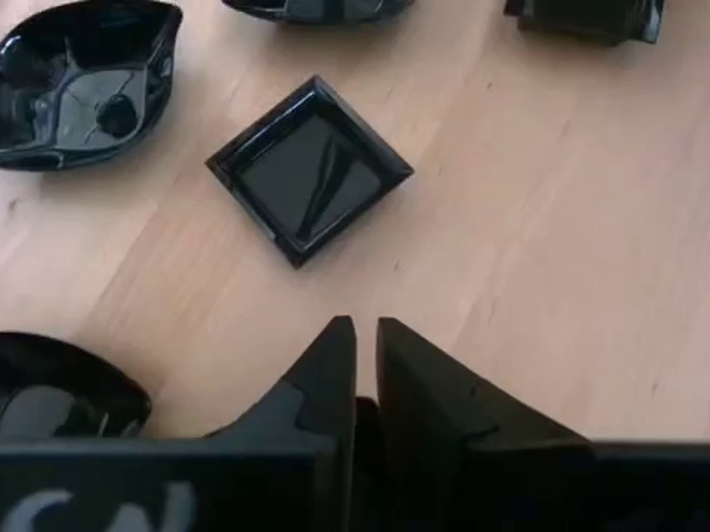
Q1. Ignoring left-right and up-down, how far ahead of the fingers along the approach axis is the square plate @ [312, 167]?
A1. 11.6 centimetres along the approach axis.

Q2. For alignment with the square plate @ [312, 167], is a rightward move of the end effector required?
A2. No.

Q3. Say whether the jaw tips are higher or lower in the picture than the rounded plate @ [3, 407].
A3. In the picture, the jaw tips appear higher than the rounded plate @ [3, 407].

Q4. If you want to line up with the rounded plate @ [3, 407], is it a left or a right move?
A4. For the rounded plate @ [3, 407], it's left.

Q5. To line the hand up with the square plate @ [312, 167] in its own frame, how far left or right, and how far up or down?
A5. Go 1.1 centimetres left and 2.2 centimetres up.

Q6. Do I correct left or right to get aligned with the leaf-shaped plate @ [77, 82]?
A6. From what I can see, left.

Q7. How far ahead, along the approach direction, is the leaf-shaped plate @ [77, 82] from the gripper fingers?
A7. 15.3 centimetres from the fingertips.

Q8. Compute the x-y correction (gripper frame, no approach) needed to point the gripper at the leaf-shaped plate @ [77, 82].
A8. Go 12.5 centimetres left and 5.8 centimetres up.

